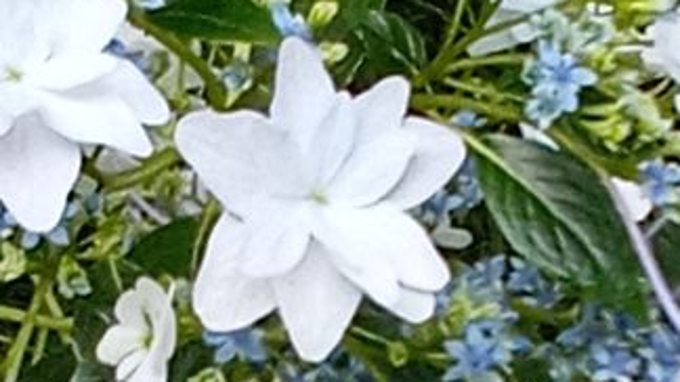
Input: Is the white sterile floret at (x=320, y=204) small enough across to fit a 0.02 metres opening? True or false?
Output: False
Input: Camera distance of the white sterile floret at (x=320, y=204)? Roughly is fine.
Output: 45 centimetres
